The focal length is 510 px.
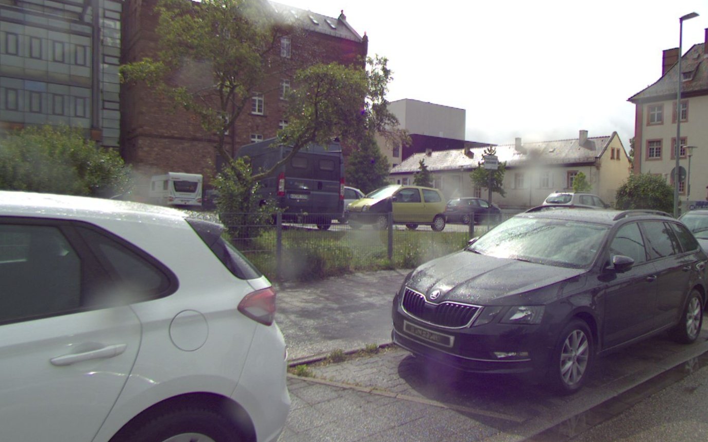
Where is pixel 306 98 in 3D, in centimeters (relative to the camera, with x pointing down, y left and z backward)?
(-211, 83, -918)

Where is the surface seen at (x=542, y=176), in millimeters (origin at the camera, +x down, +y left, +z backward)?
(-5077, -22202, -58867)

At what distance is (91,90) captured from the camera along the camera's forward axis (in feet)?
133

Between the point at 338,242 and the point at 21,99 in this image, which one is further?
the point at 21,99

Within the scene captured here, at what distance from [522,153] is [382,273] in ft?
190

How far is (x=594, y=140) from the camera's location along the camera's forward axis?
56093 mm

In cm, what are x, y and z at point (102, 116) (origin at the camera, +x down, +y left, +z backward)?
(-876, 2165, -4532)

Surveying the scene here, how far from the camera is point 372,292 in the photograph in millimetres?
7766

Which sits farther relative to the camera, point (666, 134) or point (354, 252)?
point (666, 134)

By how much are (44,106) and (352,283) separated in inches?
1533

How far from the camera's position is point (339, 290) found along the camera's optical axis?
7.73m

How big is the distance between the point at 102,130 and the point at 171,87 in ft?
130

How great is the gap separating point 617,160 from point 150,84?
184 feet

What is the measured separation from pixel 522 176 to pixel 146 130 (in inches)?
1652

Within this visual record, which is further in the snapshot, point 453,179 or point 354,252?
point 453,179

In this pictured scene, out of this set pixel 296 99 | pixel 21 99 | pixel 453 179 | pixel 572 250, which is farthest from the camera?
pixel 453 179

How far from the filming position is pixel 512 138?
6527 centimetres

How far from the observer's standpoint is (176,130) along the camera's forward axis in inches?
1739

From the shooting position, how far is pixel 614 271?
4.47 meters

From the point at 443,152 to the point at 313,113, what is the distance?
226ft

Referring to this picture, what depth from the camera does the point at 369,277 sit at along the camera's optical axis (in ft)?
29.8

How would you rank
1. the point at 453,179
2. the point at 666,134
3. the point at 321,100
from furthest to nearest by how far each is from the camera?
the point at 453,179
the point at 666,134
the point at 321,100

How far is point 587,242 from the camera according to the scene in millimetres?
6683
